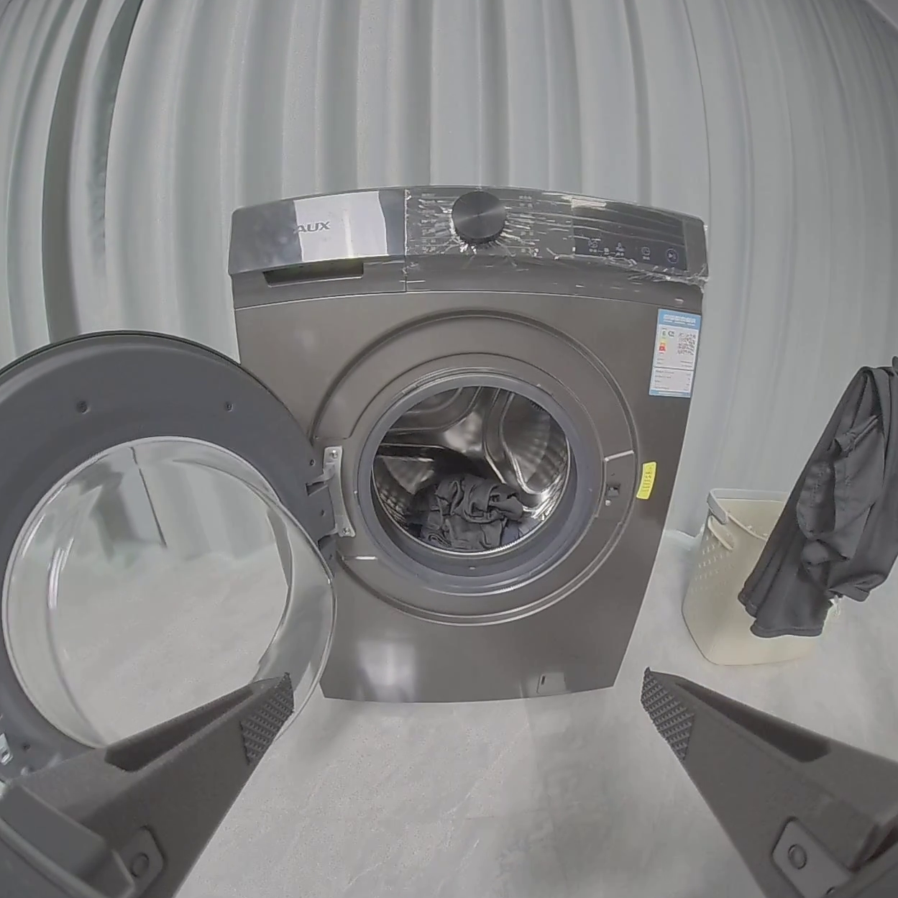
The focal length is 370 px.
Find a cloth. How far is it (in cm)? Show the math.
Pixel: (462, 510)
Opposite edges: (418, 512), (523, 512)
Size in pixels = 523 - 418 = 105 px
Physical size: about 20.8 cm
Depth = focal length * physical size / size in pixels = 370 * 20.8 / 105 = 73.3 cm
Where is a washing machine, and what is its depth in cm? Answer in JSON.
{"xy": [510, 338], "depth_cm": 42.6}
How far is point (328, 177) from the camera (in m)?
0.736
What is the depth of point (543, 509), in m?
0.705
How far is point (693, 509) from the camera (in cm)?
121.4
